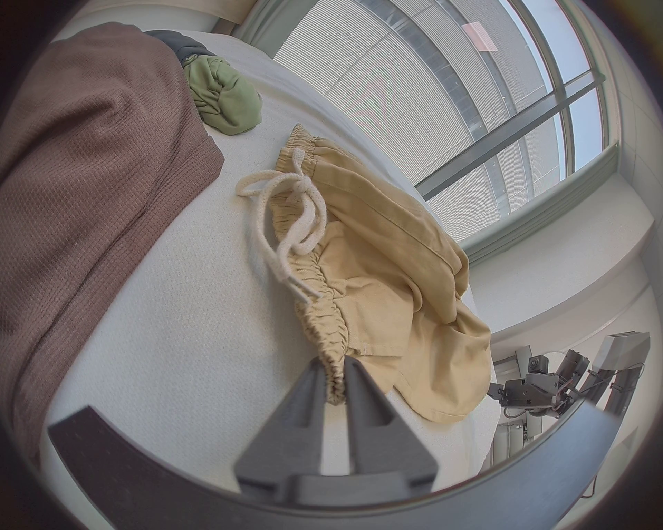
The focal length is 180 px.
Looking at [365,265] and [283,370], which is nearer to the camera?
[283,370]

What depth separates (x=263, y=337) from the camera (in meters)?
0.091

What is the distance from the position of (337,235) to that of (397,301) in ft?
0.247

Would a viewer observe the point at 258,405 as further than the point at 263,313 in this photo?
No

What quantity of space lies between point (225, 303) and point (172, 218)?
0.195 ft

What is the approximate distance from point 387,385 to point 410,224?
0.126 meters

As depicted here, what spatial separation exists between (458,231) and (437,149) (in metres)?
0.832

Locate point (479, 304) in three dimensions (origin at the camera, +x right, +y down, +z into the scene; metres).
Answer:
(1.519, 0.401, 1.489)

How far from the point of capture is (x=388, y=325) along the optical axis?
120 millimetres

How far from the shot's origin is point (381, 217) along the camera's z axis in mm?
140

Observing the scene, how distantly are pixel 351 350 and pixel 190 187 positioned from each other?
14.1 centimetres

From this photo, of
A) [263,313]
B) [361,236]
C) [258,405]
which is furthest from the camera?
[361,236]

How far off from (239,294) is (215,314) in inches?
0.70

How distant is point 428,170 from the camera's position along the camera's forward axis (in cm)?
119.1

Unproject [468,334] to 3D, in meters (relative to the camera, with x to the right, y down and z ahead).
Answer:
(0.198, 0.100, 0.209)

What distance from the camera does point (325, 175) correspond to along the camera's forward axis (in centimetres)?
13.0

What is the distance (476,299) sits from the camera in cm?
152.3

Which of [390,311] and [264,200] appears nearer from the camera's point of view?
[264,200]

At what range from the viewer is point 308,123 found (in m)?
0.282

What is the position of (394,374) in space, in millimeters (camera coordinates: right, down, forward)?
(45, 77, 110)

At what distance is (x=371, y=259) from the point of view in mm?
156

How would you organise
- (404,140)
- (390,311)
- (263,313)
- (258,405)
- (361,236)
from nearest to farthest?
(258,405) < (263,313) < (390,311) < (361,236) < (404,140)

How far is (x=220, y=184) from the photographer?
115 millimetres
